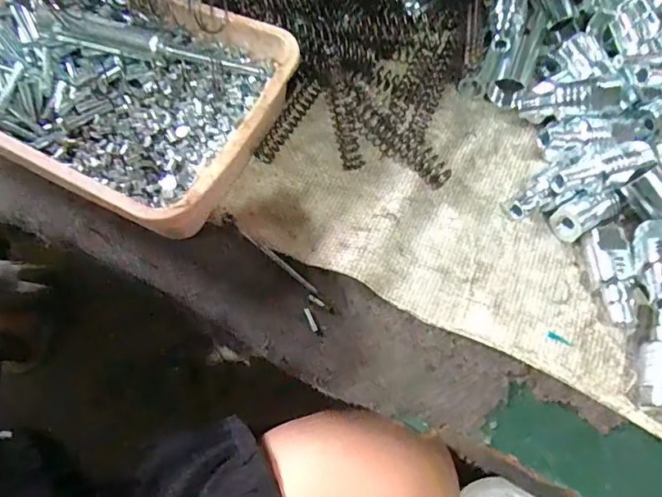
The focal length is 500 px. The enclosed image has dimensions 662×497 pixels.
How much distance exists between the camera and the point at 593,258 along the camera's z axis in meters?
0.27

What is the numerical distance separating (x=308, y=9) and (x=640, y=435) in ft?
0.97

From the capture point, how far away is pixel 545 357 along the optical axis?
25.2 centimetres

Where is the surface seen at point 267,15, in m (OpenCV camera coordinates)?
(-0.039, -0.142, 0.301)

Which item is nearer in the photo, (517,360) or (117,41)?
(517,360)

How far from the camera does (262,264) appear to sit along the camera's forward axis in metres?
0.27

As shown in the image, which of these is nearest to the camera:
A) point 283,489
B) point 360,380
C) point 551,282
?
point 360,380

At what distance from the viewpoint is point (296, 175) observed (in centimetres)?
29.5

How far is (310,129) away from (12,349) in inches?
11.83

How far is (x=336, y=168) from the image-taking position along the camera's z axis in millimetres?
300

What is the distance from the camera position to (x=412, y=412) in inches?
9.45

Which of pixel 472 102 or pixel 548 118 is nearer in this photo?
pixel 548 118

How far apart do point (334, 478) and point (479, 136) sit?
0.743 ft

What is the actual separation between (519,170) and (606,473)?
0.548 feet

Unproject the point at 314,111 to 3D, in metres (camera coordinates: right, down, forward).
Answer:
(-0.011, -0.087, 0.318)

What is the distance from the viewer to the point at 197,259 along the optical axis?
0.888 ft

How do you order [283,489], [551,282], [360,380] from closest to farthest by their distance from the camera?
[360,380] → [551,282] → [283,489]

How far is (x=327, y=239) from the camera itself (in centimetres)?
27.7

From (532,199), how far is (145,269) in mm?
217

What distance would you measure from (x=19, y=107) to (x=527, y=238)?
0.30 meters

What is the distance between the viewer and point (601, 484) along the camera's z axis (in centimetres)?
22.9

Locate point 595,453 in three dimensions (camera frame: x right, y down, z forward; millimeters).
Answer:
(121, 94, 233)

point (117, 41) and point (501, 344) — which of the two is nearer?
point (501, 344)
